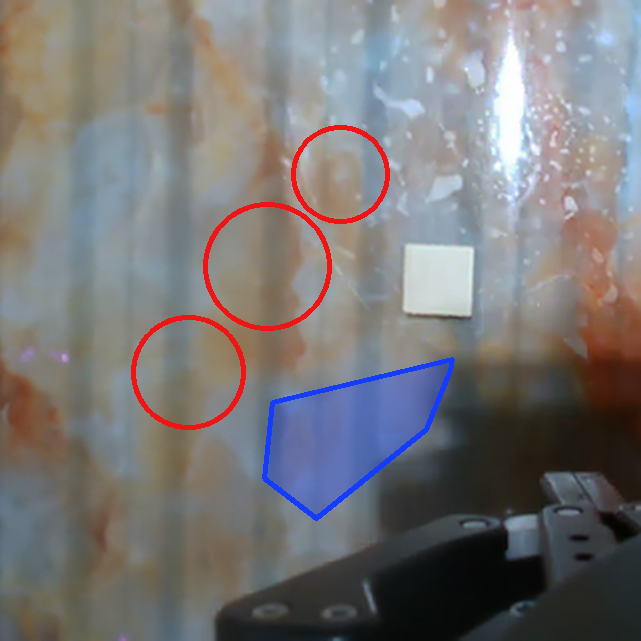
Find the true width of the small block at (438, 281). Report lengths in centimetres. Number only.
3.0
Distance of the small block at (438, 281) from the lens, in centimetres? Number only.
38.4
